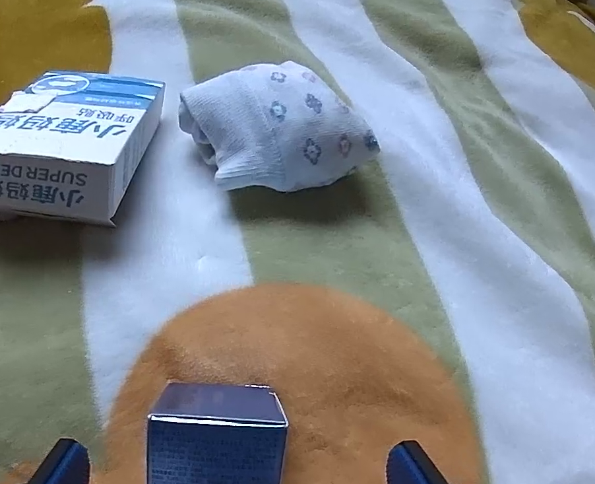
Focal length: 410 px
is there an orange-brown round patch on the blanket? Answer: Yes, there's a big one under the dark box at the bottom.
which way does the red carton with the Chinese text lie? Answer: it's white and blue, not red
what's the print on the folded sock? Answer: It has small flower-like shapes in blue-grey and pinkish tones.
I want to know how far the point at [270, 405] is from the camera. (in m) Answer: 0.110 meters.
